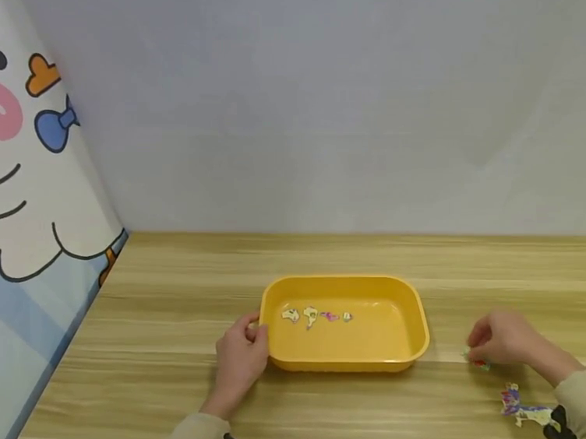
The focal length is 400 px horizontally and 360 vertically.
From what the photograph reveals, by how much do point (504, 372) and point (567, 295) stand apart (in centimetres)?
21.3

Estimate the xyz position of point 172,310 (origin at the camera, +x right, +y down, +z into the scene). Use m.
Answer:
(-0.213, 0.178, 0.701)

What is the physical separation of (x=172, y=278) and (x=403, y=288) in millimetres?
423

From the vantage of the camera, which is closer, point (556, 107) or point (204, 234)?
point (556, 107)

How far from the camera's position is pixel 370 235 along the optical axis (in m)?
0.797

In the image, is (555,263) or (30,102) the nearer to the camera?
(30,102)

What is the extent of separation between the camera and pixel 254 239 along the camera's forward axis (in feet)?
2.668

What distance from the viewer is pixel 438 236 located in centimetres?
78.9

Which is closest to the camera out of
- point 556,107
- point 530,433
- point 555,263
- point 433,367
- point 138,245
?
point 530,433

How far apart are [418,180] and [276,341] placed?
411 mm

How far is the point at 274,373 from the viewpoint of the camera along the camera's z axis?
604 mm

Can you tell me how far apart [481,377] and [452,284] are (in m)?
0.178

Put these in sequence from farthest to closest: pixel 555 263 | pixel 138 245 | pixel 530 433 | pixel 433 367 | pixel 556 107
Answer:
pixel 138 245
pixel 555 263
pixel 556 107
pixel 433 367
pixel 530 433

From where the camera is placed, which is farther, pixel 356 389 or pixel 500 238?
pixel 500 238

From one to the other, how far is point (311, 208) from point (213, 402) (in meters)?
0.429

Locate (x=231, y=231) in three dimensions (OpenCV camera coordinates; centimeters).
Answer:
(-13.0, 2.9, 83.9)

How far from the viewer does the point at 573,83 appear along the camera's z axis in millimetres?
634

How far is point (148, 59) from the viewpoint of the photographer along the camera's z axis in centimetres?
69.1

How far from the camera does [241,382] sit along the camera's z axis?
48.5cm

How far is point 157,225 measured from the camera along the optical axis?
84.4 centimetres

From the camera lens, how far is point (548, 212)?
770 millimetres

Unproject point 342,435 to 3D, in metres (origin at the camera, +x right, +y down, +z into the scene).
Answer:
(0.065, 0.317, 0.523)

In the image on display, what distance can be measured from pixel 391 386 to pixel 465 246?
0.341 metres
